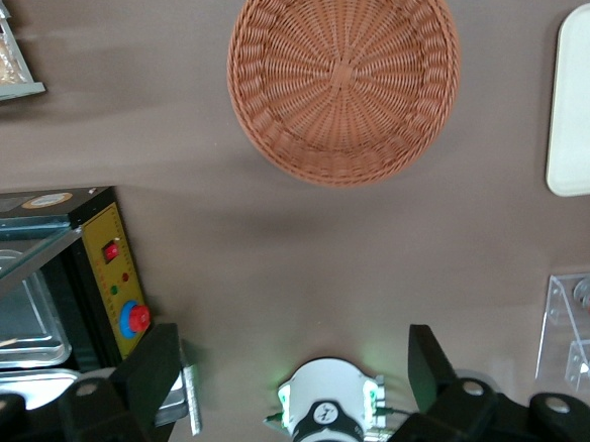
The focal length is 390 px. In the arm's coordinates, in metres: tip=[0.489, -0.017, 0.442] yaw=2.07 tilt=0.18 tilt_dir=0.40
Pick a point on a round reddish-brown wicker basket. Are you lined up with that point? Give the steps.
Round reddish-brown wicker basket: pixel (345, 61)
Going straight down, the gripper lands at: (320, 142)
Offset right in the image ~ 0.034 m
Offset up in the image ~ 0.110 m
Image right, in the arm's axes = (cos(yaw), sin(yaw)) = (cos(2.07), sin(2.07)) = (-0.479, 0.878)
Image up, in the arm's axes = (-sin(yaw), cos(yaw)) = (-0.878, -0.479)
Move = offset right * image right + offset up * image up = 0.034 * (-0.479, 0.878) + 0.110 * (-0.878, -0.479) = (-0.113, -0.023) m
Goal = tip + move = (0.489, -0.017) + (-0.113, -0.023) = (0.376, -0.040) m
Distance to move = sqrt((-0.113)**2 + (-0.023)**2) = 0.115 m
Lined up (within 0.02 m)? 0.115 >= 0.02, so no
